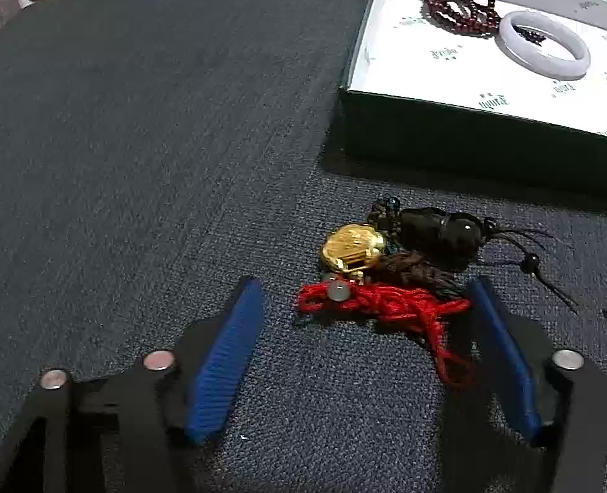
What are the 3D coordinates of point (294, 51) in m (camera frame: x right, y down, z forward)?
(-0.008, -0.112, 0.205)

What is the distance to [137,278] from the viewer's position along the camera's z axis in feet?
0.455

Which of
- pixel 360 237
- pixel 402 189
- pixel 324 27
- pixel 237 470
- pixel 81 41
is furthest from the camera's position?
pixel 81 41

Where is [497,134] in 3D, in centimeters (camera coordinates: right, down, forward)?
(7.1, -4.0, 12.6)

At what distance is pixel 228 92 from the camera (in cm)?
18.9

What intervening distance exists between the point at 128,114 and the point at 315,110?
10.3 cm

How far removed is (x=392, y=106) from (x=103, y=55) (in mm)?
218

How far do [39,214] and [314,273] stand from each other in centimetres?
13.7

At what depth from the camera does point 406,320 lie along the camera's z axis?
121 mm

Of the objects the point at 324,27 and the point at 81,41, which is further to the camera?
the point at 81,41

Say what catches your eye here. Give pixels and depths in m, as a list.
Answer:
- dark tabletop (113, 132): 0.182 m

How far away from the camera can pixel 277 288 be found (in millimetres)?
133

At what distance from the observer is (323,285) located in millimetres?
127

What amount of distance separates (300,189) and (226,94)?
77 millimetres

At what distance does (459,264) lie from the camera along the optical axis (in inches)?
5.17

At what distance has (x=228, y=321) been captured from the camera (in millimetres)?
99

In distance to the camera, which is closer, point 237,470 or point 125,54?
point 237,470

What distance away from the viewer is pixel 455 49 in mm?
198
